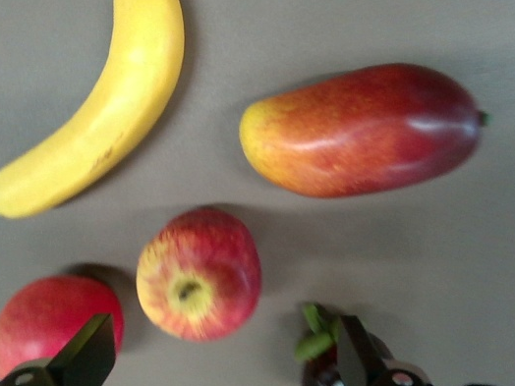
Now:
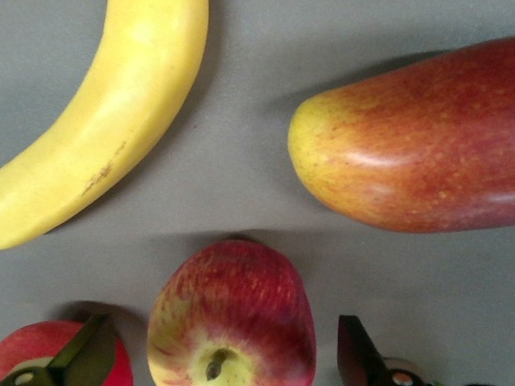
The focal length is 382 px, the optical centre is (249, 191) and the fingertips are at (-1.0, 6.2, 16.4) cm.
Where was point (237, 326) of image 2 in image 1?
[200, 261]
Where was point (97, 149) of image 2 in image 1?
[103, 137]
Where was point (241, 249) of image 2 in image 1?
[206, 213]
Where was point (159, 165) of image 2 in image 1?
[147, 153]
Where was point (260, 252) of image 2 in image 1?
[221, 216]
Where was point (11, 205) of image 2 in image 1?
[36, 179]
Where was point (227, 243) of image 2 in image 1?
[197, 211]
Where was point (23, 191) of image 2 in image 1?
[45, 168]
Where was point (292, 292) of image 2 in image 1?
[241, 240]
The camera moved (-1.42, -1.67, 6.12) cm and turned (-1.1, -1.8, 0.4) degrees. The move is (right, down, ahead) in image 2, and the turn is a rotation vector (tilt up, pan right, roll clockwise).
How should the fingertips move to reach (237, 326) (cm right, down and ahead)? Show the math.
Same point in image 1: (200, 261)
Lens distortion: small
With the camera's turn undone = (200, 261) rotated by (1.1, 1.8, -0.4) degrees = (213, 254)
Shift in y = 254 - 326 = -72 px
Pixels from centre = 254 - 191 = 63 px
Depth = (focal length * move down - pixels from centre * move ahead) / shift = (382 * (-1.67) - 63 * 6.12) / (-72) = (-637.94 - 385.56) / (-72) = -1023.5 / (-72) = 14.2 cm
Right of the camera = (x - centre x) * depth / focal length = (237 - 249) * 14.2 / 382 = -0.4 cm
Down from the camera = (y - centre y) * depth / focal length = (326 - 191) * 14.2 / 382 = 5.0 cm
Offset = (right, down, depth) - fingertips = (-0.4, 5.0, 14.2) - (-1.0, 6.2, 16.4) = (0.6, -1.2, -2.2) cm
If I closed now, would that point be between the fingertips? maybe
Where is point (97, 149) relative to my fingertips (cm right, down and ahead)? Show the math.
Same point in image 1: (103, 137)
Lens distortion: small
With the camera's turn undone = (103, 137) rotated by (1.1, 1.8, -0.4) degrees = (116, 131)
Shift in x = 116 - 97 = 19 px
Pixels from centre = 116 - 249 = -133 px
Depth = (focal length * move right - pixels from centre * move ahead) / shift = (382 * (-1.42) - (-133) * 6.12) / 19 = (-542.44 - (-813.96)) / 19 = 271.52 / 19 = 14.3 cm
Right of the camera = (x - centre x) * depth / focal length = (97 - 249) * 14.3 / 382 = -5.7 cm
Down from the camera = (y - centre y) * depth / focal length = (149 - 191) * 14.3 / 382 = -1.6 cm
Offset = (right, down, depth) - fingertips = (-5.7, -1.6, 14.3) - (-1.0, 6.2, 16.4) = (-4.7, -7.8, -2.1) cm
If I closed now, would that point be between the fingertips? no
